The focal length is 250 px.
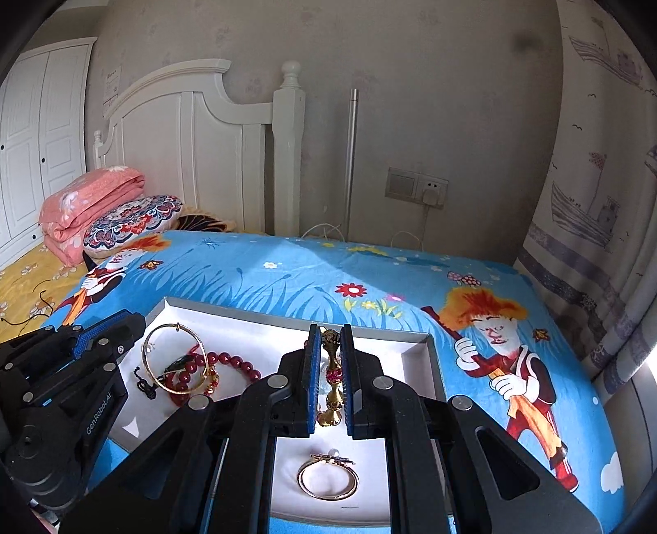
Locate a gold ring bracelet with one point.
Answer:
(327,479)

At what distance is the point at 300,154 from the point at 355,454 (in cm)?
76.3

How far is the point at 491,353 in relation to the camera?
24.0 cm

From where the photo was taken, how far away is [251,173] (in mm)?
753

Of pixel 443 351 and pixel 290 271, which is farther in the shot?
pixel 290 271

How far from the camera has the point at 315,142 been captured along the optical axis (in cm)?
68.9

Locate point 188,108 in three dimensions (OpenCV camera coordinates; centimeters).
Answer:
(-53.1, -61.0, 69.0)

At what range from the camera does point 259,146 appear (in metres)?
0.697

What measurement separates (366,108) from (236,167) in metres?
0.456

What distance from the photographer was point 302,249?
1.361ft

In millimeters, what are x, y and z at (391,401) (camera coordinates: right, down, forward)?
(18, 38, 66)

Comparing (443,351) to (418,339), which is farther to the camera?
(443,351)

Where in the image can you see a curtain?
[600,206]

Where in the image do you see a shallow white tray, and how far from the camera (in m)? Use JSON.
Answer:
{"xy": [415, 349], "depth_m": 0.232}

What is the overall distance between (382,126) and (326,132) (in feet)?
0.544

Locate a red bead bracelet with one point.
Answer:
(230, 362)

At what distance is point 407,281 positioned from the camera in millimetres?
362

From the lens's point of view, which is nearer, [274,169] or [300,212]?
[274,169]

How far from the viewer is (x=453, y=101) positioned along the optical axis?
50.8cm

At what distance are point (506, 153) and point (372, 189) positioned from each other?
0.419 metres

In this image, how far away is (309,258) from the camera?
1.294ft
